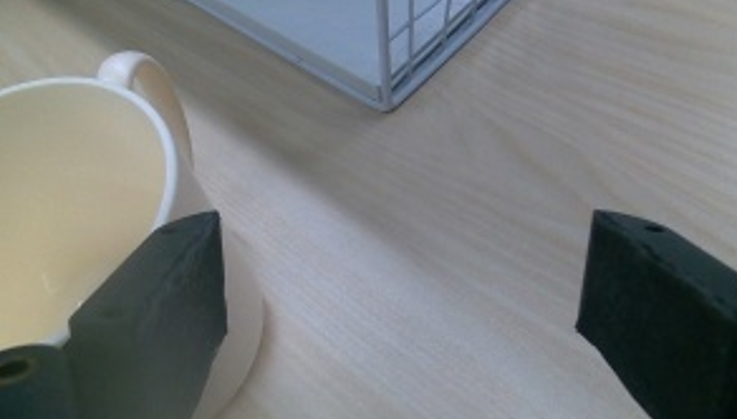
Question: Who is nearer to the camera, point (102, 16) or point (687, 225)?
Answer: Point (687, 225)

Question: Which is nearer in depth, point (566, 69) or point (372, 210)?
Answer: Point (372, 210)

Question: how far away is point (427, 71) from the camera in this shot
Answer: 25.6cm

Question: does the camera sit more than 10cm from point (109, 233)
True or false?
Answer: True

